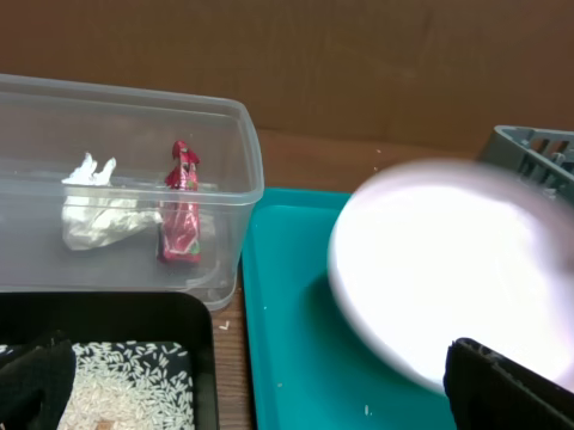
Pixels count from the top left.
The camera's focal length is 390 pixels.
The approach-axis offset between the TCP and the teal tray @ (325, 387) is 115 mm.
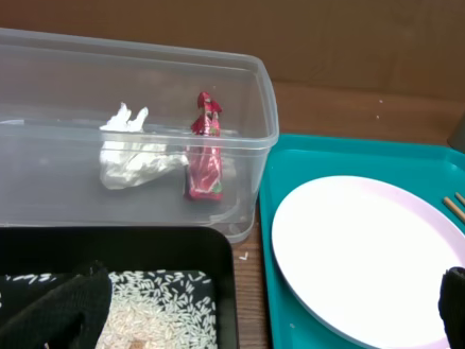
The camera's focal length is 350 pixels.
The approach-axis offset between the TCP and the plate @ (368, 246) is 178 mm.
